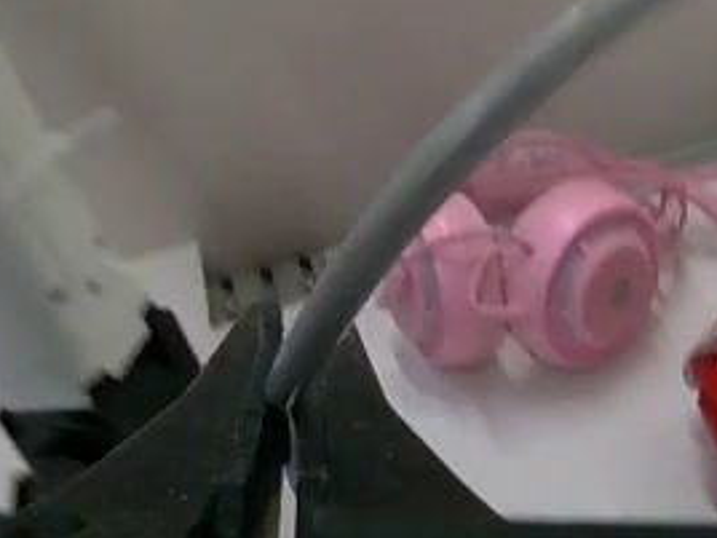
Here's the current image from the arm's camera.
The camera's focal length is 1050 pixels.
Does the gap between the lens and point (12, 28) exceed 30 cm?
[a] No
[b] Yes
b
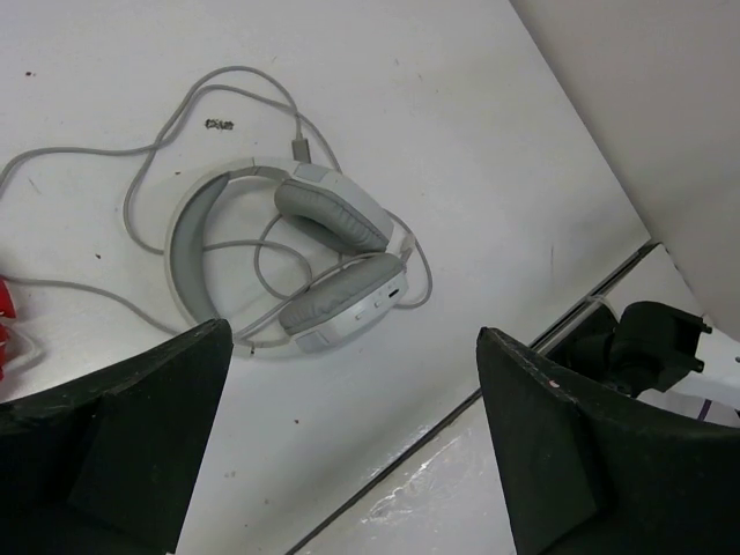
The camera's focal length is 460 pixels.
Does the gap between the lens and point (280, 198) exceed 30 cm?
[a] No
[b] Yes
b
